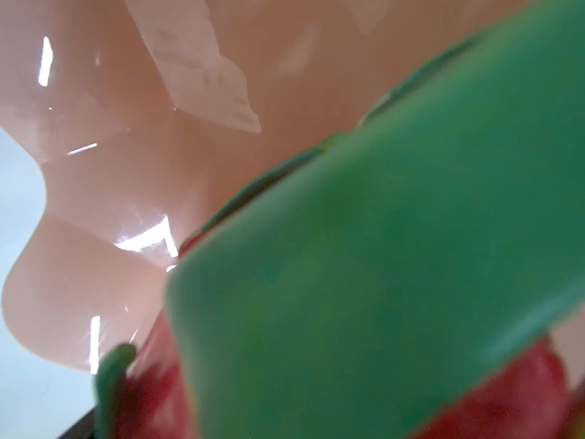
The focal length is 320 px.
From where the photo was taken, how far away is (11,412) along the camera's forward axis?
0.39m

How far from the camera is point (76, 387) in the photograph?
11.56 inches

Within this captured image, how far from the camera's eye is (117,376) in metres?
0.07

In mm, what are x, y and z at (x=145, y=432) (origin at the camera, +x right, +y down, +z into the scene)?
(-27, 37, 62)

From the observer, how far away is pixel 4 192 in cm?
24.3

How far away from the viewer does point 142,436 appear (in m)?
0.06

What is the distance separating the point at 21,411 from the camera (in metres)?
0.37

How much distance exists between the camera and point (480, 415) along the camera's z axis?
5.7 centimetres

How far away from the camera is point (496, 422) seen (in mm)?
57

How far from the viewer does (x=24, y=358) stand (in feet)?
1.06
